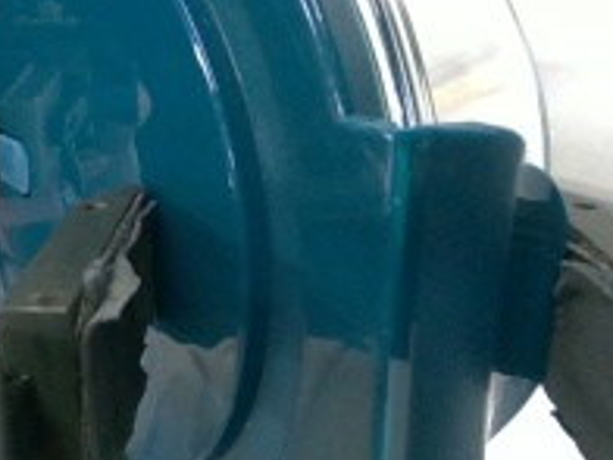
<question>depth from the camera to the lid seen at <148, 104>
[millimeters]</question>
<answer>about 89 mm</answer>
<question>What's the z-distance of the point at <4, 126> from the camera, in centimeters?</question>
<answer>about 15.4 cm</answer>
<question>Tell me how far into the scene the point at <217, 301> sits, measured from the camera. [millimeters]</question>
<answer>about 85 mm</answer>
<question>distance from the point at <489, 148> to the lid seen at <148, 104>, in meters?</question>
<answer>about 0.047 m</answer>
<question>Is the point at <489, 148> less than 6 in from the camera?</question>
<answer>yes</answer>
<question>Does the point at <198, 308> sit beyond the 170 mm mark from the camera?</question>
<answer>no</answer>
